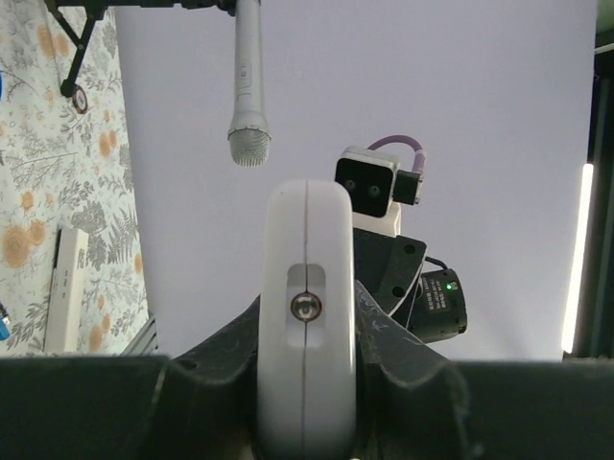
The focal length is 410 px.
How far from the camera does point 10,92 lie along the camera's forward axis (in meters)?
0.45

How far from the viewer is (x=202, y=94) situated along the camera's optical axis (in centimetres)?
81.1

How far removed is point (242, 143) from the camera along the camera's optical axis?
0.46 m

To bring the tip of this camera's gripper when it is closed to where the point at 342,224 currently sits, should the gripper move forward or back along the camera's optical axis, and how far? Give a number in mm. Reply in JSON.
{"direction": "back", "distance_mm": 72}

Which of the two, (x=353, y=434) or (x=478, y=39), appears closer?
(x=353, y=434)

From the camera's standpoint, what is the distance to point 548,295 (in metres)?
0.93

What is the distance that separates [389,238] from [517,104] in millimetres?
734

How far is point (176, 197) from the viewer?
33.22 inches

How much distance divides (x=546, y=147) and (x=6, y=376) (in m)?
1.01

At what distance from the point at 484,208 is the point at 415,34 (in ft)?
1.27

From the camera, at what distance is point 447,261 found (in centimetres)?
89.9

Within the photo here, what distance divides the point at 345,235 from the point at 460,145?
857mm

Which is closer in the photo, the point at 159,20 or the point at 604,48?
the point at 159,20

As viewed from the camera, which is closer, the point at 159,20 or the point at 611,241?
the point at 159,20

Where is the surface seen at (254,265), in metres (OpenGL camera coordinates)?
(-0.110, -0.076, -0.879)

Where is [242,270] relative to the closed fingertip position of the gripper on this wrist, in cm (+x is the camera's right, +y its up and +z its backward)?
(-14.0, -6.6, -73.1)

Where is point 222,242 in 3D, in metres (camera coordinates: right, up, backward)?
(-0.176, -0.027, -0.866)

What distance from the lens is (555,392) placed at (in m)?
0.03

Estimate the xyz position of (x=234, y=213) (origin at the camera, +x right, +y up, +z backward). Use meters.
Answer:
(-0.148, 0.034, -0.856)

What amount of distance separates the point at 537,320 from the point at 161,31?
1.02m

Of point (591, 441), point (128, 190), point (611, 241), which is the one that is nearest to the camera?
point (591, 441)

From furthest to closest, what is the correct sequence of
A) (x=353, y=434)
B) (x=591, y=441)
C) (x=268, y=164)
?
1. (x=268, y=164)
2. (x=353, y=434)
3. (x=591, y=441)

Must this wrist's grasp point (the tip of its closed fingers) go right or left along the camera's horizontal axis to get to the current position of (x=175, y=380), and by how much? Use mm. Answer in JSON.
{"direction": "left", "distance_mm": 17}

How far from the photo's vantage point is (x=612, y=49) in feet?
7.00

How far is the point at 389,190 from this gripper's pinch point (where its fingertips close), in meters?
0.16

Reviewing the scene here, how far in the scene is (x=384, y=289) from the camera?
24.9 cm

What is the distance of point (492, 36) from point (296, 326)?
0.93 meters
